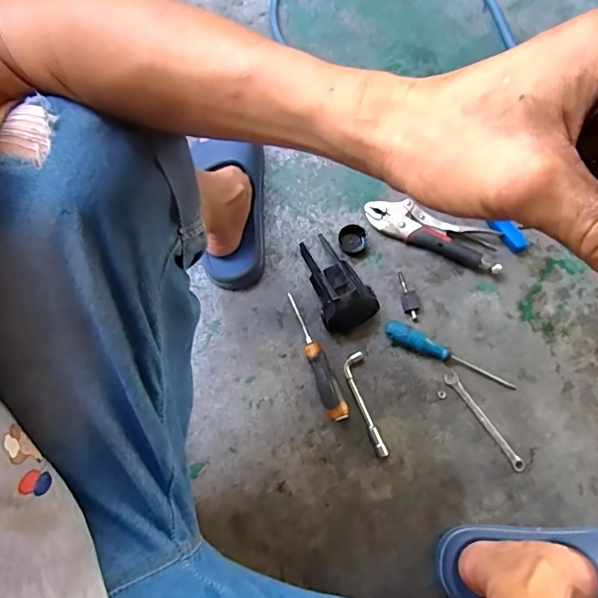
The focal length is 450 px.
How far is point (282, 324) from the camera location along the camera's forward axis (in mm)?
675

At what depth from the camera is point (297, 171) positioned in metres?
0.743

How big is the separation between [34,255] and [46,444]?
13.0 centimetres

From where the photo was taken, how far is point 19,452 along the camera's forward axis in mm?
260

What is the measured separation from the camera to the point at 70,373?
0.279 m

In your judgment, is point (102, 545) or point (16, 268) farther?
point (102, 545)

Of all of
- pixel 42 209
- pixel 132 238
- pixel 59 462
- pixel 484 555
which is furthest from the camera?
pixel 484 555

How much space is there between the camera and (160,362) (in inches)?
12.05

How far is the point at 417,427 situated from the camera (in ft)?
2.096

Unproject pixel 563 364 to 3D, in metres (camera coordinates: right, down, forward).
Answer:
(0.378, 0.094, 0.649)

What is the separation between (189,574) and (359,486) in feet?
1.107

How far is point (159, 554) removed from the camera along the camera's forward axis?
329 millimetres

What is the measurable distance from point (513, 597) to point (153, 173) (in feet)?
1.685

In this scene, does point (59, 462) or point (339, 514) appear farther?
point (339, 514)

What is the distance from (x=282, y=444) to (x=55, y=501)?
1.249 ft

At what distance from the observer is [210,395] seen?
0.651 metres

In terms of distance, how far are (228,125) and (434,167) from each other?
0.119m

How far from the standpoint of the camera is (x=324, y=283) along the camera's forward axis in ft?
2.079

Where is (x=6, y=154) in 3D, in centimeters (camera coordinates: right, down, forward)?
(-15.1, -7.4, 23.4)

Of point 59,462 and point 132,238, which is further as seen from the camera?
point 59,462

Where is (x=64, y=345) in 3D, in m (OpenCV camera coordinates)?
(-0.140, 0.028, 0.271)

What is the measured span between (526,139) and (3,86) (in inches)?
10.09

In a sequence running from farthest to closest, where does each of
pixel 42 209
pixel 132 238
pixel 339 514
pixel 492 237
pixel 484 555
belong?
pixel 492 237, pixel 339 514, pixel 484 555, pixel 132 238, pixel 42 209
